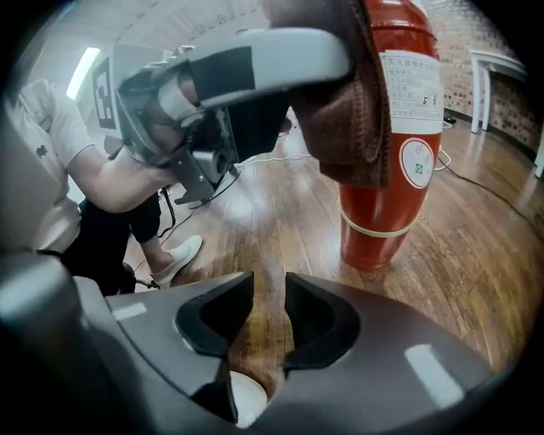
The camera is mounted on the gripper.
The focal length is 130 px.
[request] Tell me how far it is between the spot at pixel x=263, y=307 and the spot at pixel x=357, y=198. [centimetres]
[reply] roughly 27.3 centimetres
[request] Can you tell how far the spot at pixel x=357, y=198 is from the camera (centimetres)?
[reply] About 13.5 centimetres from the camera.
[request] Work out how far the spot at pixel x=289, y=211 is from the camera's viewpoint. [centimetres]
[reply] 43.1 centimetres or so.
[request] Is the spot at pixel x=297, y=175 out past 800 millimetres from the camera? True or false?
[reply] False.
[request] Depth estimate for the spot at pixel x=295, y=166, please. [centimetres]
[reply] 66.5 centimetres or so.
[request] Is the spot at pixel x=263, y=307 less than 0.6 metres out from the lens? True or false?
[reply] True.
